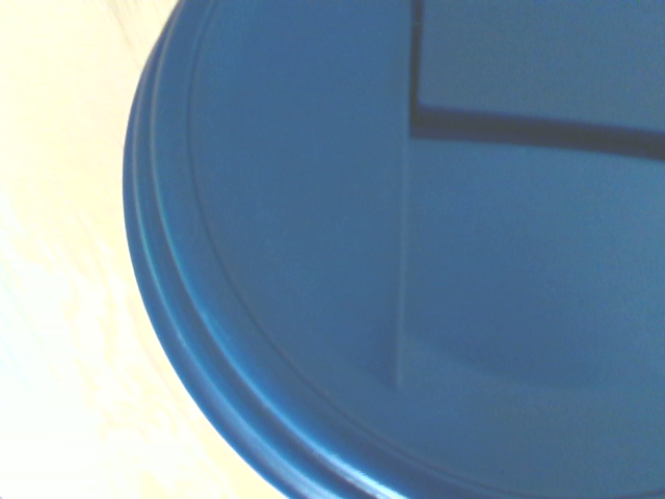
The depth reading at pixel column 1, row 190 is 291 mm.
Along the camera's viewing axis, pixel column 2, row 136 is 284 mm out.
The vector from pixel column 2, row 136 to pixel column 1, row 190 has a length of 25 mm.
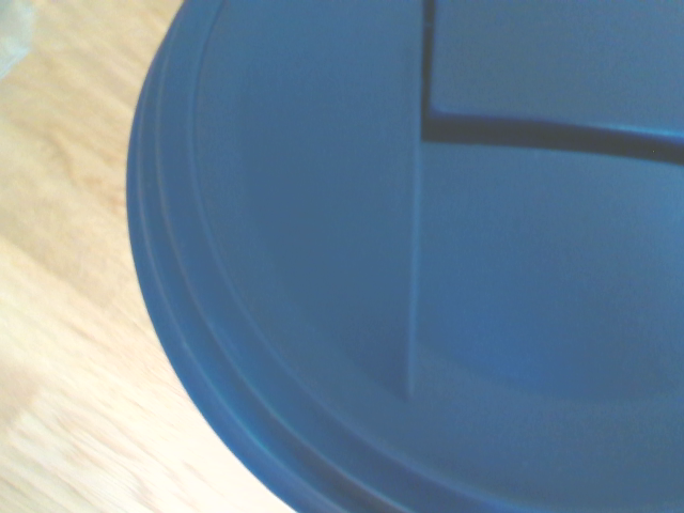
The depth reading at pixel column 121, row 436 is 411 mm.
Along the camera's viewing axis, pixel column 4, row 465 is 396 mm out.
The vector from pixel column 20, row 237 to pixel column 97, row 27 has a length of 138 mm.
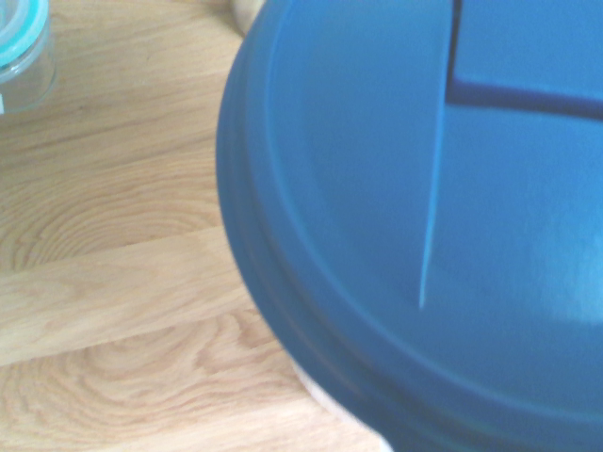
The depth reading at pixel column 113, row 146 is 354 mm.
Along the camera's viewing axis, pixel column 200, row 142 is 359 mm out.
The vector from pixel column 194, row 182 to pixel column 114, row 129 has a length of 61 mm.
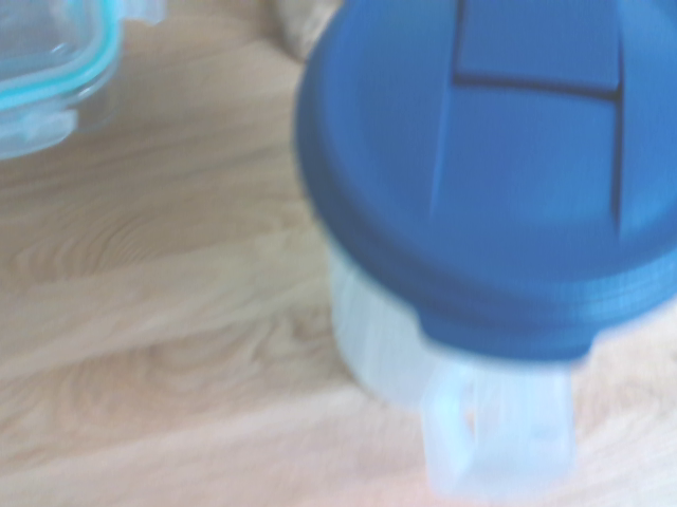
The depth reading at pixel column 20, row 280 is 396 mm.
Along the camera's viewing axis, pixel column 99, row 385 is 372 mm out.
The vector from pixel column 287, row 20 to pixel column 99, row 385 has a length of 276 mm.
